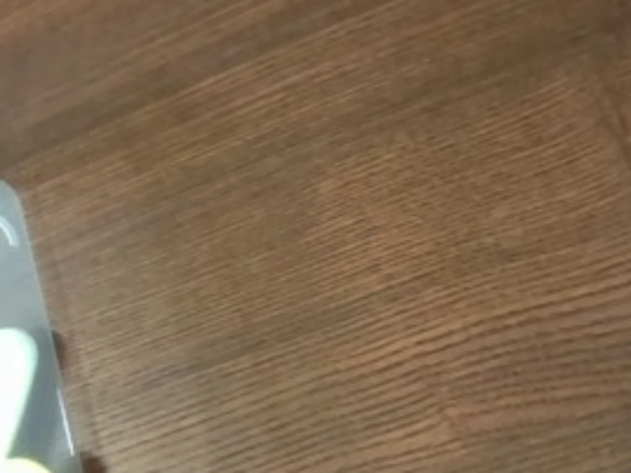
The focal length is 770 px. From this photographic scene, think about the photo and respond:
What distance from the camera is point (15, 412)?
245 millimetres

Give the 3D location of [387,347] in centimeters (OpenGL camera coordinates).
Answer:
(2.2, -3.4, -23.2)

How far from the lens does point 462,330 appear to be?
0.746ft

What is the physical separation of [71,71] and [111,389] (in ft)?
0.404

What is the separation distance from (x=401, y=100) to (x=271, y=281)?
0.073 meters

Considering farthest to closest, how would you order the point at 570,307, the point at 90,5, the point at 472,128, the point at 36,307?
the point at 90,5
the point at 36,307
the point at 472,128
the point at 570,307

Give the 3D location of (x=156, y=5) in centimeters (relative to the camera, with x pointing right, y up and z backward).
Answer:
(-6.0, 8.7, -29.0)

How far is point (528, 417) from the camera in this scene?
21.6 cm

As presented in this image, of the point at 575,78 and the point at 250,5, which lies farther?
the point at 250,5

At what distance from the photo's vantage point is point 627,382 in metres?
0.212

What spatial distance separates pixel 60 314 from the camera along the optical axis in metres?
0.266

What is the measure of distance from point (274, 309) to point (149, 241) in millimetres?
53

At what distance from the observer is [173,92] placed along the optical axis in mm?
277

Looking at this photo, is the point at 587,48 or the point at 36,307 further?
the point at 36,307

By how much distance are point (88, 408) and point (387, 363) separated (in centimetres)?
10.2

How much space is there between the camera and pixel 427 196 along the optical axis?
0.241m

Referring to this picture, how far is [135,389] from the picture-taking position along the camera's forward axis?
0.824 feet

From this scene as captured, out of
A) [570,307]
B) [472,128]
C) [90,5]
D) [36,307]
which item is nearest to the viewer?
[570,307]

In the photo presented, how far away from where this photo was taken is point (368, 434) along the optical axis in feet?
0.745

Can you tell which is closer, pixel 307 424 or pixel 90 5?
pixel 307 424

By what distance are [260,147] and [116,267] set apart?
0.065 m

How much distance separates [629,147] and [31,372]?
0.202 metres

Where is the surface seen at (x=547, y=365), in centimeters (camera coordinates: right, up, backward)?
(6.6, -3.7, -21.8)
